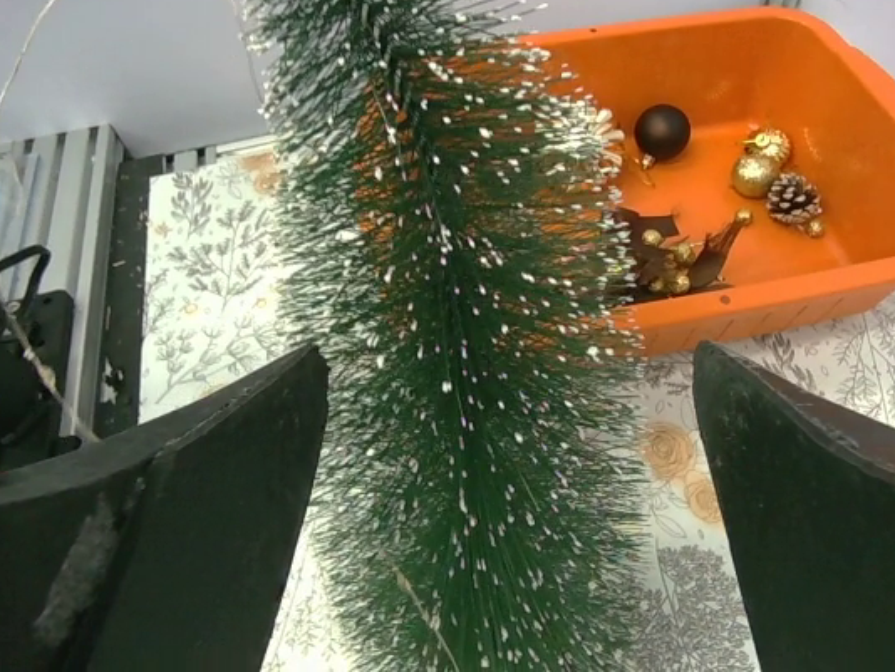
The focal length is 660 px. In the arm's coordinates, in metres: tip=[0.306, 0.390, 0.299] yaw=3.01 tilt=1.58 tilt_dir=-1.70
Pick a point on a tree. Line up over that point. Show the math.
Tree: at (450, 320)
Spot straight below the gripper: (518, 640)
Error right in the picture ≈ -0.015 m
Error up in the picture ≈ 0.015 m
Picture right, in the arm's axes = (cos(yaw), sin(yaw)) = (cos(3.01), sin(3.01)) = (-0.991, 0.131)
Picture up, in the arm's axes = (-sin(yaw), cos(yaw)) = (-0.131, -0.991)
Move = error right × picture right + error up × picture up = -0.015 × (-0.991, 0.131) + 0.015 × (-0.131, -0.991) = (0.013, -0.017) m
Goal = tip + move = (0.306, 0.390) + (0.013, -0.017) = (0.319, 0.373) m
Length of the move = √(0.013² + (-0.017)²) = 0.021 m
Lined up to begin with (within 0.02 m)? 0.021 ≥ 0.02, so no
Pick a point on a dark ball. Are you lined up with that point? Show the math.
Dark ball: at (661, 131)
Spot straight below the gripper: (518, 640)
Error right in the picture ≈ 0.121 m
Error up in the picture ≈ 0.366 m
Picture right, in the arm's axes = (cos(yaw), sin(yaw)) = (cos(3.01), sin(3.01)) = (-0.991, 0.131)
Picture up, in the arm's axes = (-sin(yaw), cos(yaw)) = (-0.131, -0.991)
Move = error right × picture right + error up × picture up = 0.121 × (-0.991, 0.131) + 0.366 × (-0.131, -0.991) = (-0.168, -0.347) m
Goal = tip + move = (0.306, 0.390) + (-0.168, -0.347) = (0.138, 0.043) m
Length of the move = √((-0.168)² + (-0.347)²) = 0.386 m
Lined up (within 0.02 m)? 0.386 ≥ 0.02, so no
